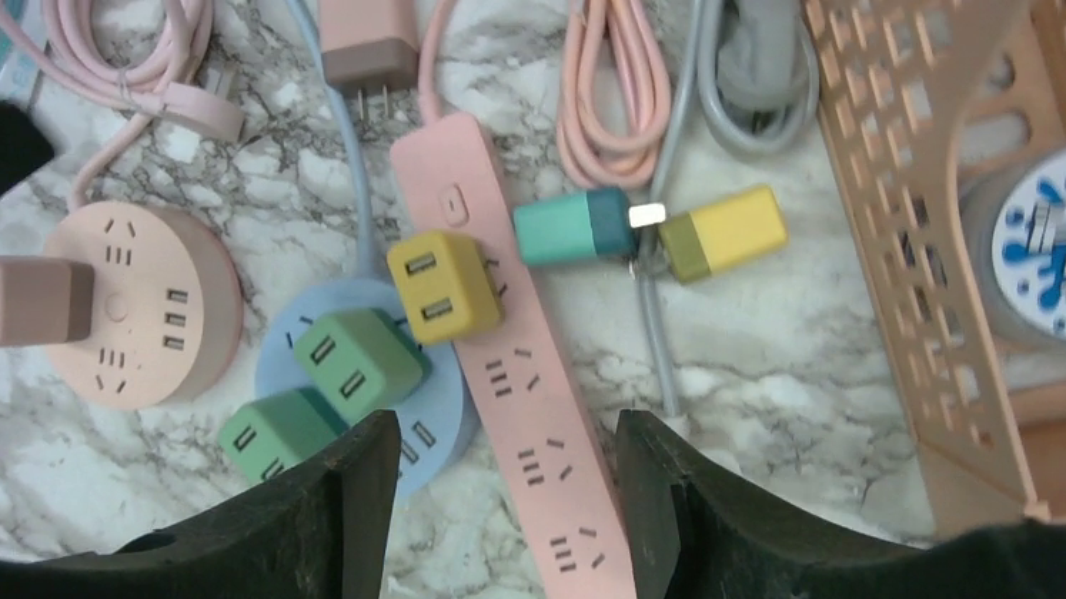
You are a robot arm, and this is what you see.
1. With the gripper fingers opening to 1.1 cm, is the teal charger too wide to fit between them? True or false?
true
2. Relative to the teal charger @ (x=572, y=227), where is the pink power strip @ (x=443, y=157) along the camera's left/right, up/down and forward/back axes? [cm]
left by 5.6 cm, up by 3.5 cm and forward by 2.2 cm
